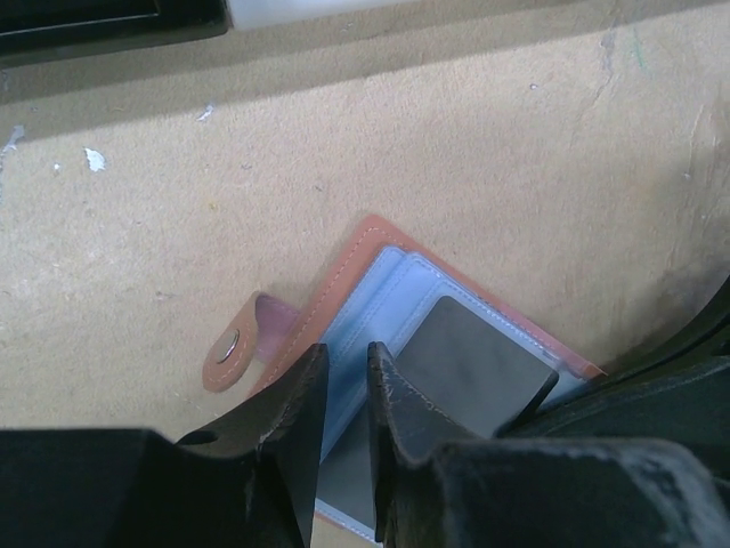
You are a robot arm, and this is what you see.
As the crow flies, the spot at pixel (345, 391) to the dark credit card located at (473, 365) is 47 millimetres.
As the crow flies, the spot at pixel (238, 194) to the spot at pixel (634, 267) is 160 millimetres.
As the crow flies, the spot at pixel (538, 99) to the spot at pixel (451, 180) is 47 millimetres.
As the crow flies, the spot at pixel (419, 104) to the spot at pixel (108, 96) is 100 millimetres.
The dark credit card located at (473, 365) and the spot at pixel (108, 96) differ in depth, and the closer of them is the spot at pixel (108, 96).
Of the two, the spot at pixel (634, 267) and the spot at pixel (345, 391), the one nearest the camera is the spot at pixel (345, 391).
